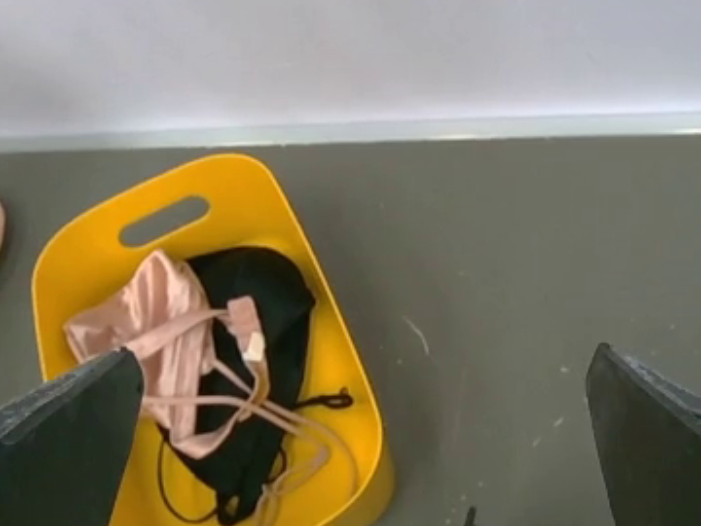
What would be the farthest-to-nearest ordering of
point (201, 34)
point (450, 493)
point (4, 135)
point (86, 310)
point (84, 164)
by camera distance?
point (4, 135)
point (84, 164)
point (201, 34)
point (86, 310)
point (450, 493)

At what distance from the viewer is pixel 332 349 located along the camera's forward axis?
630mm

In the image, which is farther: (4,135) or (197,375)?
(4,135)

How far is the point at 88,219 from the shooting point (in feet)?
2.04

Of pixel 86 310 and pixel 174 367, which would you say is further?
pixel 86 310

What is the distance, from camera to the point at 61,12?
699 mm

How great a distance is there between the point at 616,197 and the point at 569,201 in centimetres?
4.0

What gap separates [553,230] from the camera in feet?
2.13

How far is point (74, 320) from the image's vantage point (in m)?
0.60

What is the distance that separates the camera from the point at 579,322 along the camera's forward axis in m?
0.60

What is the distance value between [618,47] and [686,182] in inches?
5.08

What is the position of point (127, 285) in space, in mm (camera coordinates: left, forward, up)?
(188, 654, -19)

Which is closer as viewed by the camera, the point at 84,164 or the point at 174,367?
the point at 174,367

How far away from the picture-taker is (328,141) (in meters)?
0.76

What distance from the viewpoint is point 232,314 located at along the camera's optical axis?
0.60 metres

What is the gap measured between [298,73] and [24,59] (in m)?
0.28

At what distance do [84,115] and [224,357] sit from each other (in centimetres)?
38.2

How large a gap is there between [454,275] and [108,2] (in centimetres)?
38.9

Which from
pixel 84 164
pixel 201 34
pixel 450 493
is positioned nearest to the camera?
pixel 450 493

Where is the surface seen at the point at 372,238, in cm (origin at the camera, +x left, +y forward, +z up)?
(-2.1, 68.9, 2.2)

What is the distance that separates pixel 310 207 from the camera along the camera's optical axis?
723mm

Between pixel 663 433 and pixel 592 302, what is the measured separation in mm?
520

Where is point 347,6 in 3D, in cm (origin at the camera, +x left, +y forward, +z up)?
(0.2, 64.3, 21.6)
